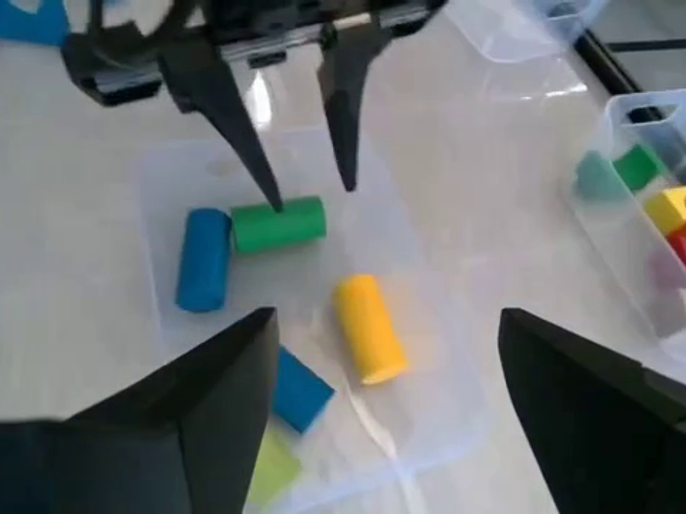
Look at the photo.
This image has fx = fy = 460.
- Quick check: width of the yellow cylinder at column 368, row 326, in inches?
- Around 1.1 in across.
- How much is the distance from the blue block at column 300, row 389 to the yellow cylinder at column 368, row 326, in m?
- It's about 0.055 m.
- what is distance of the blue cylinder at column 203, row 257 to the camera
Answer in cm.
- It's roughly 27.9 cm from the lens.
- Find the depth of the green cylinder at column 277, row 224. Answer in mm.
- It's about 299 mm away.
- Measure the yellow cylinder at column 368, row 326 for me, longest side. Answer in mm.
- around 66 mm
